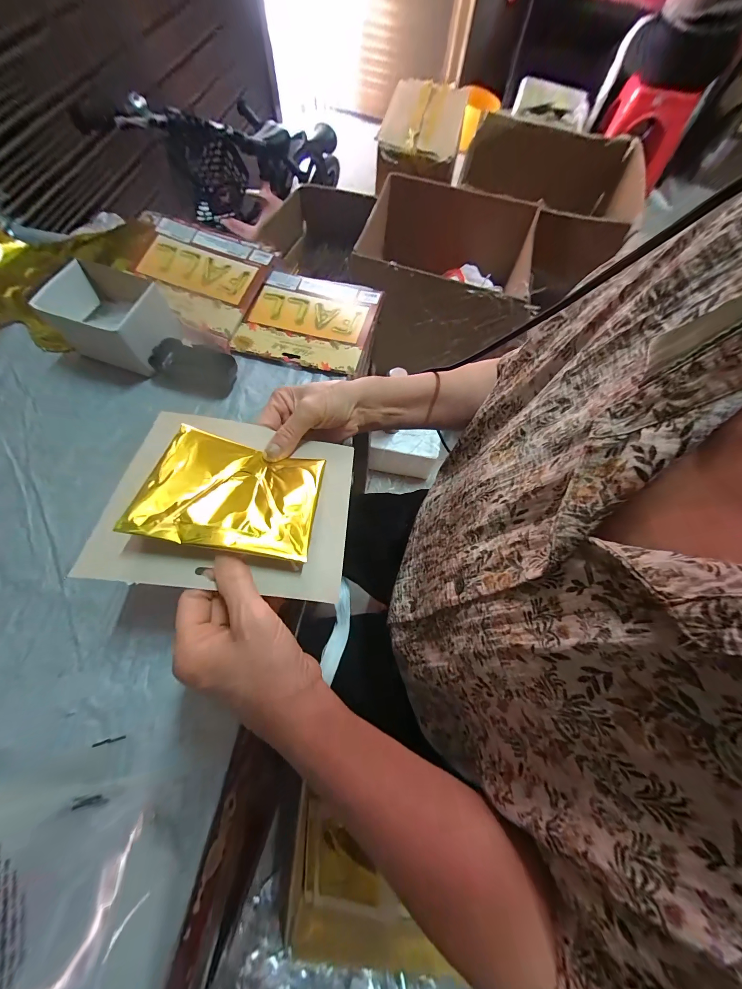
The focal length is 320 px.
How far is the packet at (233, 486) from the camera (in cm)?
26.8
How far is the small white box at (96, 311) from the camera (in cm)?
41.9
